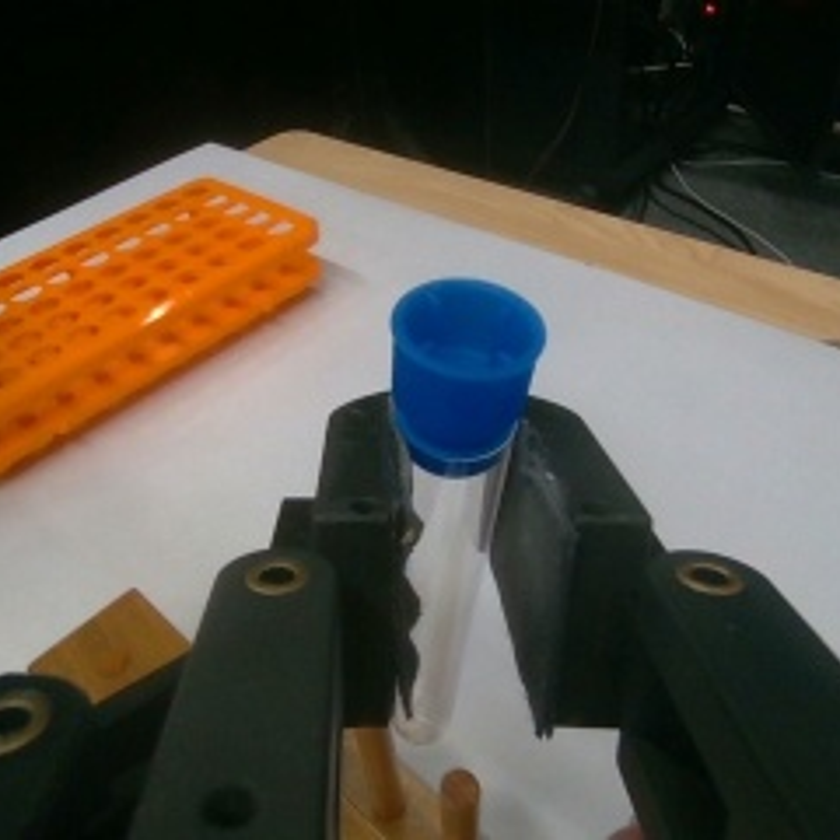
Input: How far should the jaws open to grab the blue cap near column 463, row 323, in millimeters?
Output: Roughly 13 mm.
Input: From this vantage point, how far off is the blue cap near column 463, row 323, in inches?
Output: Depth: 3.1 in.
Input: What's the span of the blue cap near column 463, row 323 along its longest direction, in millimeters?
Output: 20 mm or so.
